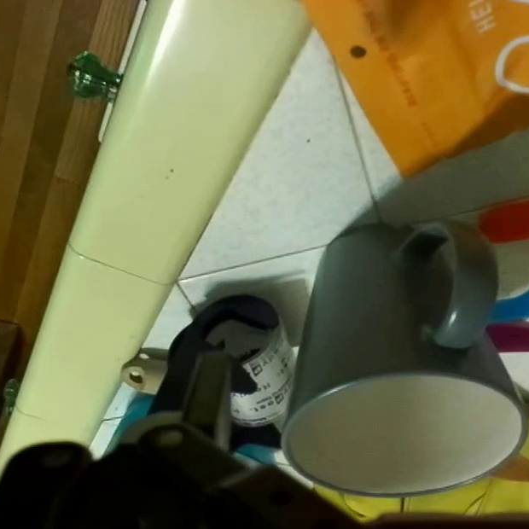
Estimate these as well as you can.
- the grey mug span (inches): 4.8
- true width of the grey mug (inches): 3.1
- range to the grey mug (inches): 9.4
